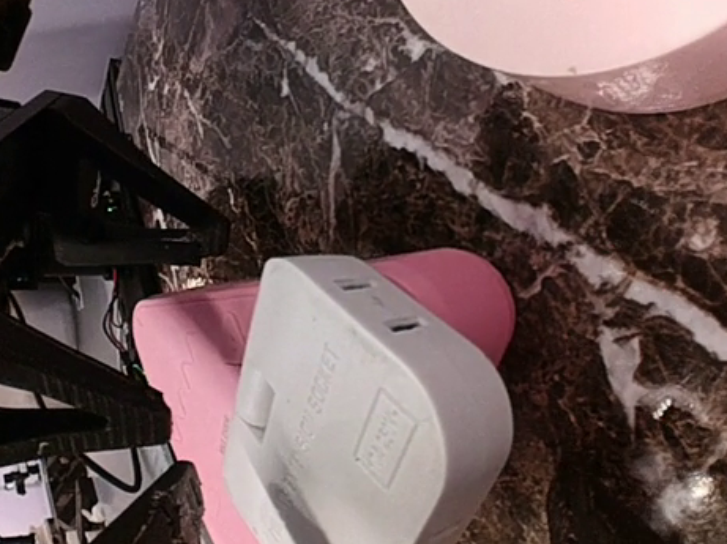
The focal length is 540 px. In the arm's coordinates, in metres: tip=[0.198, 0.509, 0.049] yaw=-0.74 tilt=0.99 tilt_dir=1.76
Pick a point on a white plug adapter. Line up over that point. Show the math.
White plug adapter: pixel (372, 429)
Where the gripper would land: (375, 491)
Error right in the picture ≈ 0.015 m
Error up in the picture ≈ 0.019 m
Picture right, in the arm's axes = (cos(yaw), sin(yaw)) = (cos(-0.74), sin(-0.74)) = (0.738, -0.674)
Picture up, in the arm's axes = (-sin(yaw), cos(yaw)) = (0.674, 0.738)
Move = error right × picture right + error up × picture up = 0.015 × (0.738, -0.674) + 0.019 × (0.674, 0.738) = (0.024, 0.004) m
New position = tip + move = (0.198, 0.509) + (0.024, 0.004) = (0.222, 0.513) m
Distance to move = √(0.024² + 0.004²) = 0.024 m
Lined up to begin with (within 0.02 m)? 0.024 ≥ 0.02, so no
